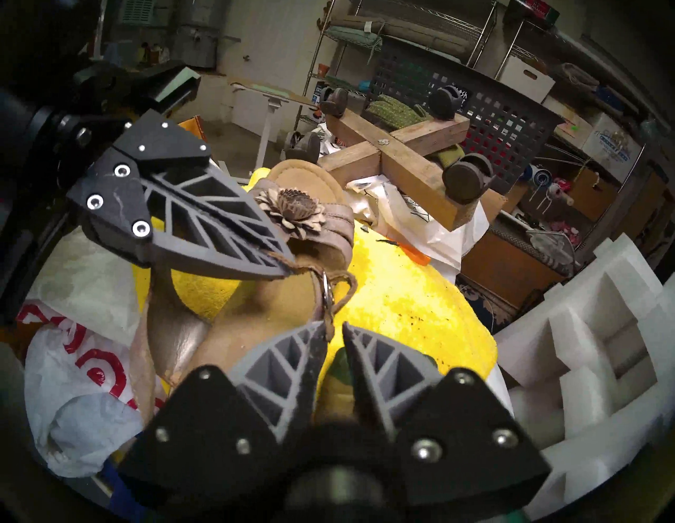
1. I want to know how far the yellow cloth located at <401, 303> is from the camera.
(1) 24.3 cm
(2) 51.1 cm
(1) 24.3 cm
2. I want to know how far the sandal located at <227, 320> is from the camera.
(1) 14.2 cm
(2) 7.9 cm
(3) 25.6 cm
(1) 14.2 cm
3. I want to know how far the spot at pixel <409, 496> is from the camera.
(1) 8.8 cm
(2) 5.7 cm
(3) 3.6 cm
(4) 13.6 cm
(3) 3.6 cm
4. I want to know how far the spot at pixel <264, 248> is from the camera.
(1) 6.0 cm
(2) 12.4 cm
(2) 12.4 cm
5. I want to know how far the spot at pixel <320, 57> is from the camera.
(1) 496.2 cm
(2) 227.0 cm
(2) 227.0 cm
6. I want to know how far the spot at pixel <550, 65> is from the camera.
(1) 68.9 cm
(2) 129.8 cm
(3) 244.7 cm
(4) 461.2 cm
(2) 129.8 cm
